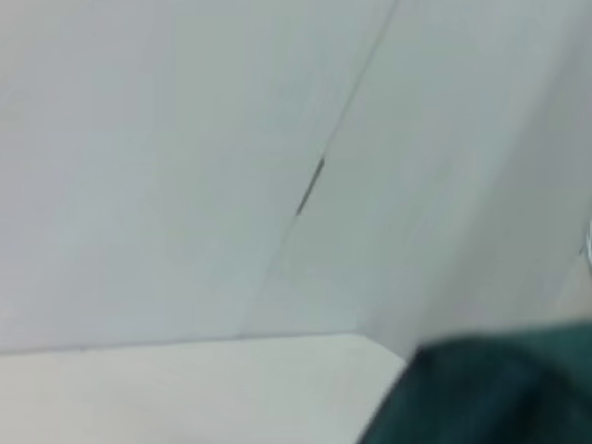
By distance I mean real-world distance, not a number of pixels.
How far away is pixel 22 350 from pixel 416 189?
40.0cm

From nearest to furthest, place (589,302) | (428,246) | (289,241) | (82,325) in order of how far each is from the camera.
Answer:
(82,325), (289,241), (428,246), (589,302)

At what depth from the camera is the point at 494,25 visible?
0.86 meters

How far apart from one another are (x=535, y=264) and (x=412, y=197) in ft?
1.29

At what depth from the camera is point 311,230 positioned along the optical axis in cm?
80.1

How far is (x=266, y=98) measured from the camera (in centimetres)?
67.4

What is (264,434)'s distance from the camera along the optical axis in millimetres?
644

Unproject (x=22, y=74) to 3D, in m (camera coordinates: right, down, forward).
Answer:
(-0.126, -0.069, 0.513)

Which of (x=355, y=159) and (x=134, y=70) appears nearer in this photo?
(x=134, y=70)

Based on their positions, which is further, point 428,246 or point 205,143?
point 428,246

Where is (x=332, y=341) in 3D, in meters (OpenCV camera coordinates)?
(0.030, 0.097, 0.879)

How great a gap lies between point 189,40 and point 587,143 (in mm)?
704

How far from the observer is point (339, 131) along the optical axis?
0.76 metres

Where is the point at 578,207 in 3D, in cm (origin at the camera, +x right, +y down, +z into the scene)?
(33.5, -1.7, 127.2)

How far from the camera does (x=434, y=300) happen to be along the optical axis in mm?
1058

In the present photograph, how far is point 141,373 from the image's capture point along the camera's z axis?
0.65 m

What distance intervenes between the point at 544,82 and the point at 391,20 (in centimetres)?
31.0

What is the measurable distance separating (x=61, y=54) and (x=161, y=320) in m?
0.23

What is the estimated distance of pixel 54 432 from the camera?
21.00 inches

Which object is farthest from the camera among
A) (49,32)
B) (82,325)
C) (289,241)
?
(289,241)

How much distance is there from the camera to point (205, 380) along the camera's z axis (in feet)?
2.23

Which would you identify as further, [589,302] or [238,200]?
[589,302]

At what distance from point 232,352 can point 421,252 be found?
0.924 feet
